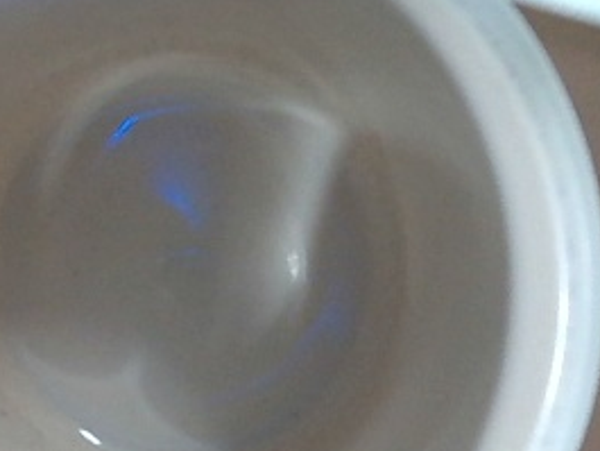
camera-to-point (490, 48) distance: 14.5cm
shallower of point (28, 48) and point (209, 198): point (28, 48)
viewer distance to point (517, 245): 10.9cm
dist point (517, 245) to point (209, 198): 7.9cm
point (578, 177) z-depth: 17.5cm
line length point (578, 177) to point (503, 94): 3.7cm
direct distance point (490, 48)–point (28, 48): 7.2cm
